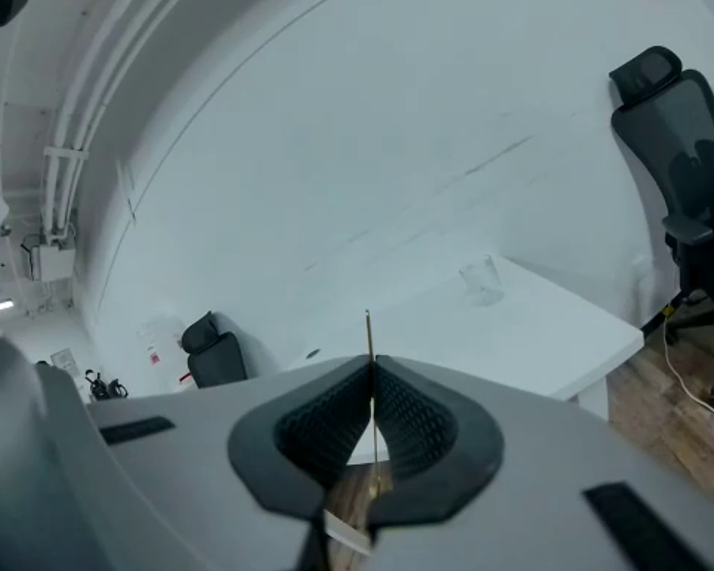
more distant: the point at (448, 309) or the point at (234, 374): The point at (234, 374).
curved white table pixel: (544, 321)
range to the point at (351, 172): 783mm.
